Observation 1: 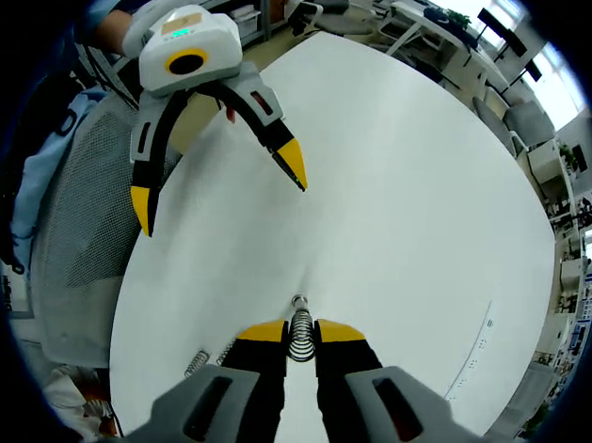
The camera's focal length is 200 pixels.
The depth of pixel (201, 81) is 107 mm.
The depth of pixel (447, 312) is 207 mm.
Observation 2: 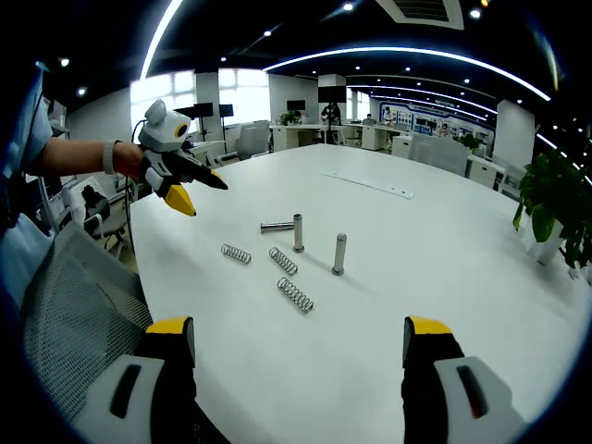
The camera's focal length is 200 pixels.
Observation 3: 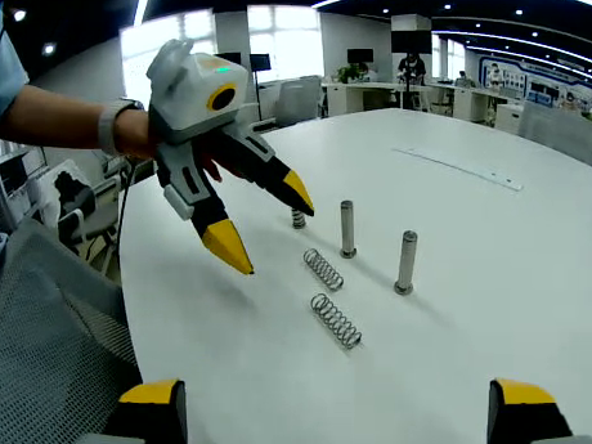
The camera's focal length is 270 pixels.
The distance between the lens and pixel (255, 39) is 4152 mm.
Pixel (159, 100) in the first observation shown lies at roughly 112 mm from the camera.
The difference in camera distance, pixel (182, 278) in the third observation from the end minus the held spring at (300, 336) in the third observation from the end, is 113 mm.
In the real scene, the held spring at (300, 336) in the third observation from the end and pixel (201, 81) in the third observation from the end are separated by 184 mm, point to point.
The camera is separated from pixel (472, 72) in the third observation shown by 5418 mm.
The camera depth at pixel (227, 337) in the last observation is 206 mm.
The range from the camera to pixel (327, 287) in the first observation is 214 mm.
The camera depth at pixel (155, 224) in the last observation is 419 mm.
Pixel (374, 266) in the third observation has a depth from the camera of 254 mm.
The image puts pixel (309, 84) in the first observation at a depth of 279 mm.
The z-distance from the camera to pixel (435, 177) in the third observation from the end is 250 mm.
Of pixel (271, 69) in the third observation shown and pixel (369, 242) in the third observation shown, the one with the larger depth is pixel (271, 69) in the third observation shown.
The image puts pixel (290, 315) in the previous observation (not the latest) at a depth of 201 mm.
